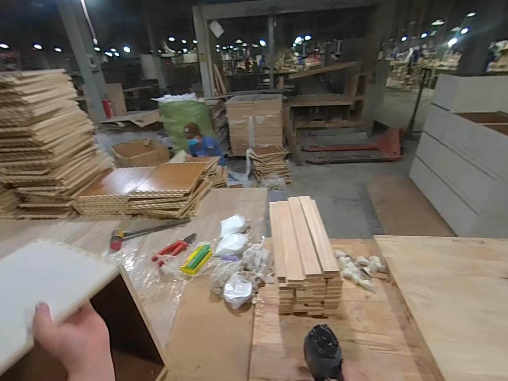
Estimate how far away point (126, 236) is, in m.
1.07
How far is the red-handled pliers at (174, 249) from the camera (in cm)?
96.5
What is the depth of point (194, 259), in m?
0.86
